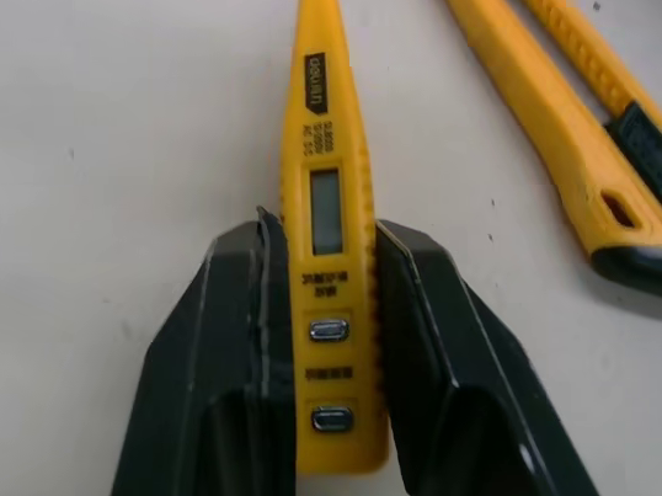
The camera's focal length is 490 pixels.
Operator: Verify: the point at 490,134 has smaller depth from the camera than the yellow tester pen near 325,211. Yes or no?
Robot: No
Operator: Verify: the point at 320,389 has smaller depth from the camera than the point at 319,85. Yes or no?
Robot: Yes
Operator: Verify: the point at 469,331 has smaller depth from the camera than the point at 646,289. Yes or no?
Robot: Yes
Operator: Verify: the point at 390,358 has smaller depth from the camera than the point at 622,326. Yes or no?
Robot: Yes
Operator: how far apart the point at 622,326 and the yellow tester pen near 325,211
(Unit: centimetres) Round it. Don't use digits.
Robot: Seven centimetres
